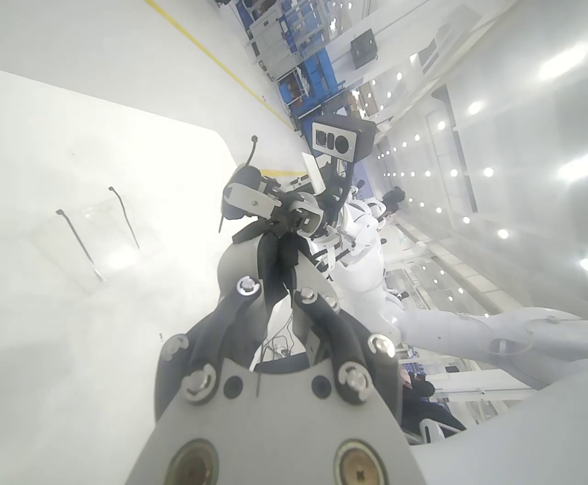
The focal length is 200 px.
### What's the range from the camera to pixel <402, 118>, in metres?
6.127m

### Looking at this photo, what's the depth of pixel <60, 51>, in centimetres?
99.7cm

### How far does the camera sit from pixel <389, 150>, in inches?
260.5in

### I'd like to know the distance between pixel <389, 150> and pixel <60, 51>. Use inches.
294.7in

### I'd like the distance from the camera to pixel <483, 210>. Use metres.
4.652m

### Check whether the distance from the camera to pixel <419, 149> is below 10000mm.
yes

